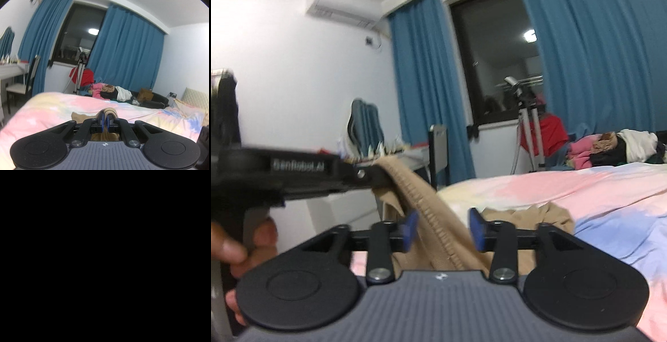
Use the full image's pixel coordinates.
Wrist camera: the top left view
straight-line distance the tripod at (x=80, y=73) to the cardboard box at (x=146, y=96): 1.4 m
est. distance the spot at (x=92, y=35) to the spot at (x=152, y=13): 1.5 m
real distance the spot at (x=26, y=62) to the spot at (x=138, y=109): 1.9 m
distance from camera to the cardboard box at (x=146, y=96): 1.9 m
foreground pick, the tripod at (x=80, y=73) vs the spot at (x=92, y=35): the tripod at (x=80, y=73)
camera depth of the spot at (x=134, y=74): 2.0 m
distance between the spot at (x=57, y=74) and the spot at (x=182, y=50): 2.6 m
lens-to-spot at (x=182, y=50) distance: 1.4 m
